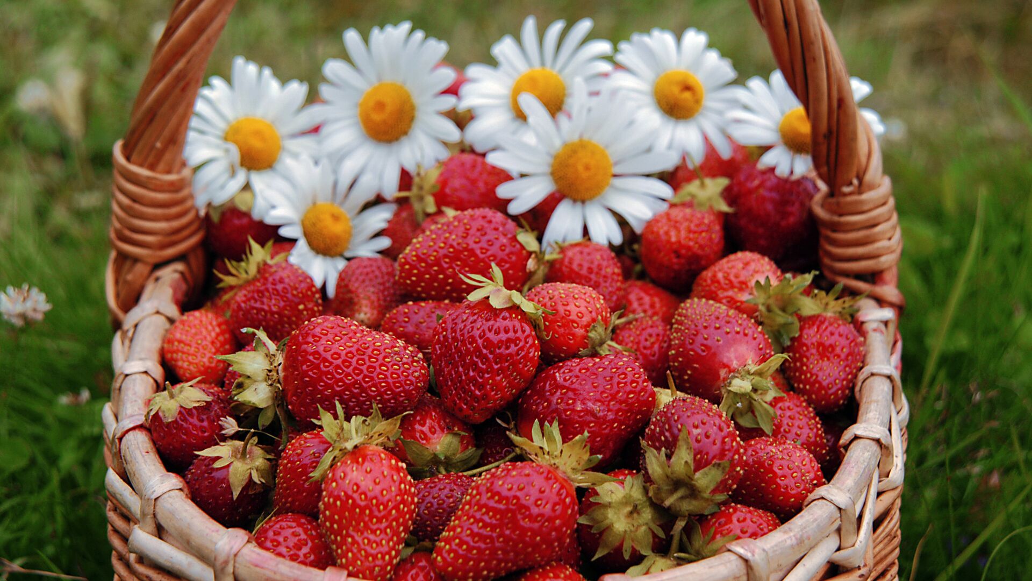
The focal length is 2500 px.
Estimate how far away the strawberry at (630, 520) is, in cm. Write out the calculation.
Opposite edges: (586, 557), (657, 505)
Physical size ≈ 2.8 cm
Size in pixels = √((657 - 586)² + (557 - 505)²) = 88 px
Depth = focal length × physical size / size in pixels = 2500 × 2.8 / 88 = 79.5 cm
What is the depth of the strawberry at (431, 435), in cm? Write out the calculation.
Opposite edges: (404, 416), (465, 470)
Physical size ≈ 2.7 cm
Size in pixels = √((465 - 404)² + (470 - 416)²) = 81 px
Depth = focal length × physical size / size in pixels = 2500 × 2.7 / 81 = 83.3 cm
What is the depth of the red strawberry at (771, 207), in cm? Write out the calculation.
Opposite edges: (772, 167), (772, 259)
Physical size ≈ 3.3 cm
Size in pixels = 259 - 167 = 92 px
Depth = focal length × physical size / size in pixels = 2500 × 3.3 / 92 = 89.7 cm
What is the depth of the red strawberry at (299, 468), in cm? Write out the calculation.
Opposite edges: (309, 431), (293, 513)
Physical size ≈ 2.7 cm
Size in pixels = √((309 - 293)² + (513 - 431)²) = 84 px
Depth = focal length × physical size / size in pixels = 2500 × 2.7 / 84 = 80.4 cm
